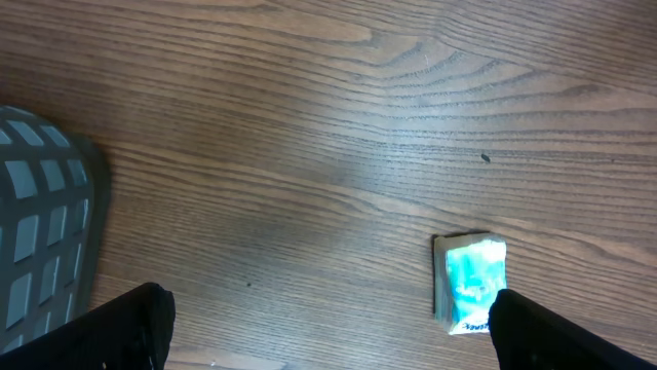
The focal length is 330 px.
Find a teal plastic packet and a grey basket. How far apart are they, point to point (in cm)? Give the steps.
Teal plastic packet: pixel (468, 255), depth ≈ 24.9 cm
Grey basket: pixel (53, 168), depth ≈ 18.4 cm
Offset across the image ≈ 26.6 cm
Depth offset = 24.9 − 18.4 = 6.5 cm
Straight-line distance = √(offset across the image² + depth offset²) = √(26.6² + 6.5²) = 27.4 cm
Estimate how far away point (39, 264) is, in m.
0.182
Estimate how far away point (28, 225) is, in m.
0.165
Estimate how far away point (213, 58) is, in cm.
25.0
